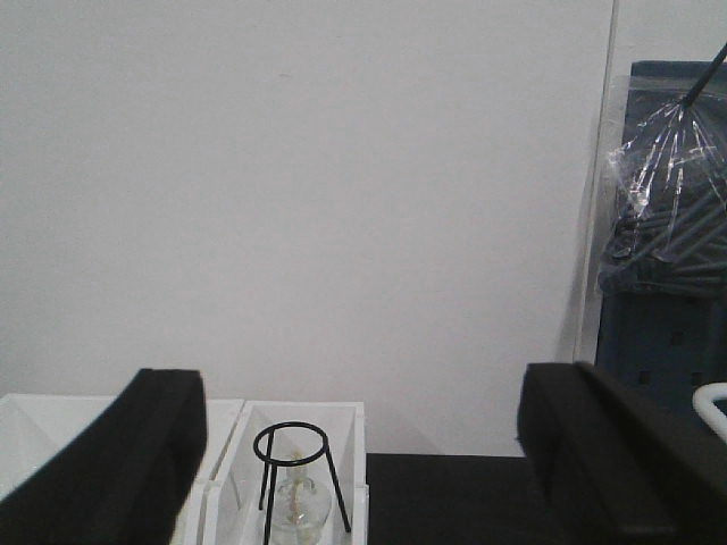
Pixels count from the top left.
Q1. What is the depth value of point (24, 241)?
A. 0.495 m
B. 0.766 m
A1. B.

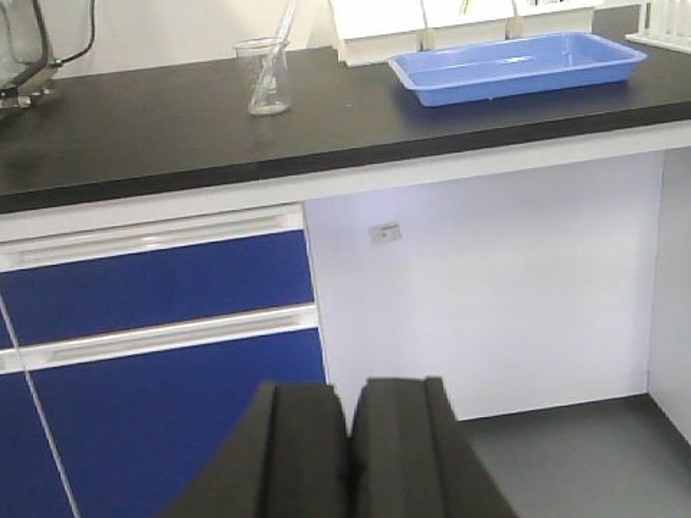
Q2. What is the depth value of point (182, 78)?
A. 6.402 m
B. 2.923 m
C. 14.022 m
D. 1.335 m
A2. D.

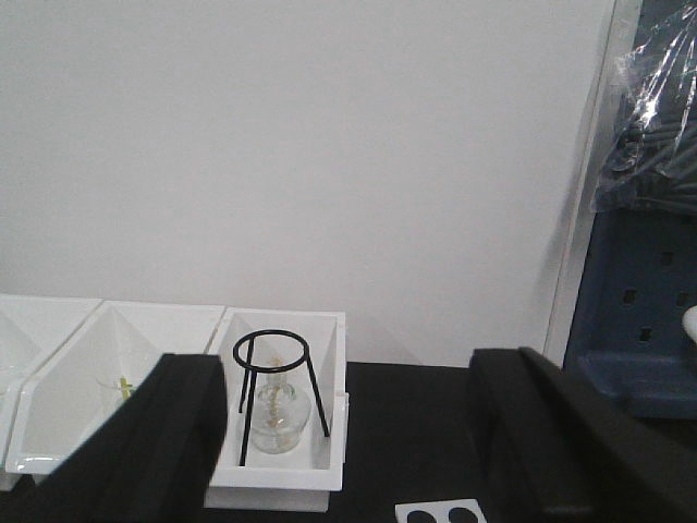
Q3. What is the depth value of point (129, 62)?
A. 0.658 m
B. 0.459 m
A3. A.

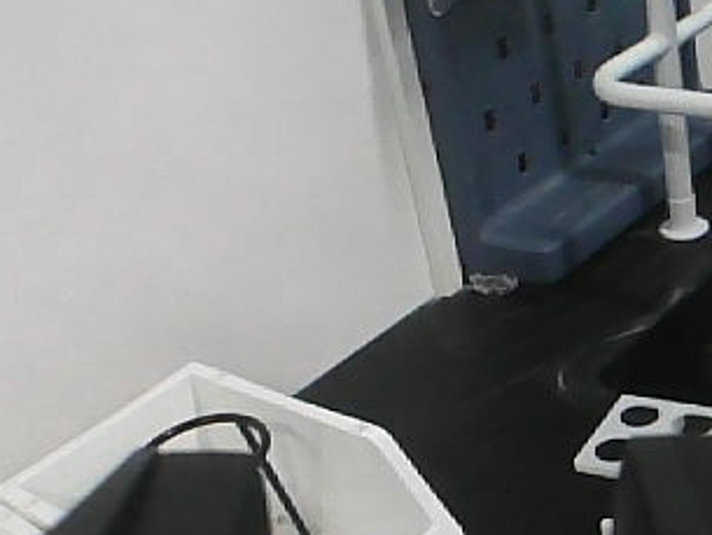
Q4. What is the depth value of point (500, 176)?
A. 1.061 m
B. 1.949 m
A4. A.

